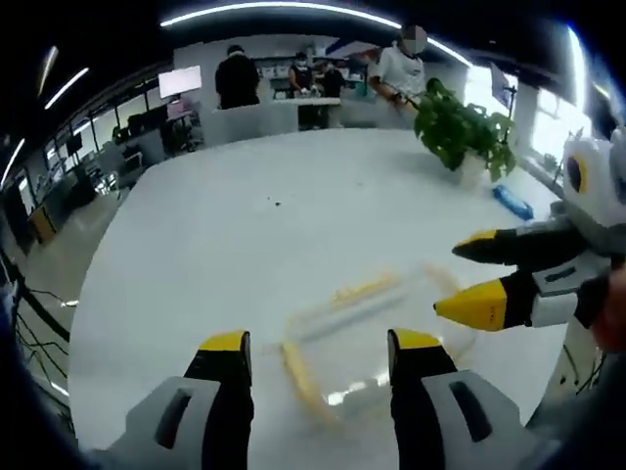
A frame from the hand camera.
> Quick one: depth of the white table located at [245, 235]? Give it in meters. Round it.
The camera is 0.35 meters from the white table located at [245, 235].
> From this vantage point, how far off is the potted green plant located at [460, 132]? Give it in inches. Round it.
Close to 17 inches.
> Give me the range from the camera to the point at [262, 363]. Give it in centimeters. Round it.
Roughly 19 centimeters from the viewpoint.
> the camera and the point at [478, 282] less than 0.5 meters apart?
yep
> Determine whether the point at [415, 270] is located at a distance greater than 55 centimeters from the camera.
nope
